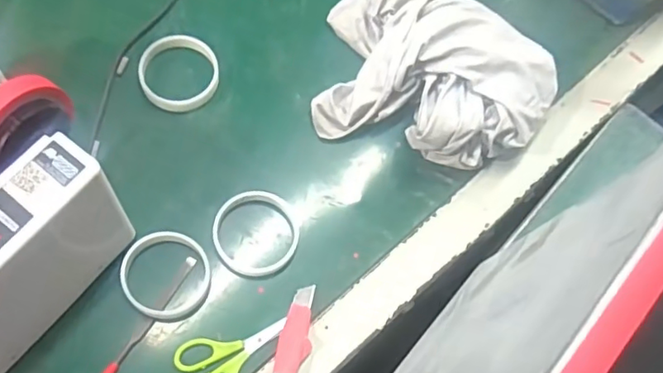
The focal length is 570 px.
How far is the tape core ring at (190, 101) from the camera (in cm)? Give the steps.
Endpoints: (137, 73), (219, 73)
Real span ≈ 8.8 cm
Span in the image = 219 - 137 = 82 px
Distance from the camera = focal length × real span / span in the image = 570 × 8.8 / 82 = 61.2 cm
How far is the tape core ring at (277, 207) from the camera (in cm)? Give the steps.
Endpoints: (211, 234), (300, 234)
Real span ≈ 8.7 cm
Span in the image = 300 - 211 = 89 px
Distance from the camera = focal length × real span / span in the image = 570 × 8.7 / 89 = 55.7 cm
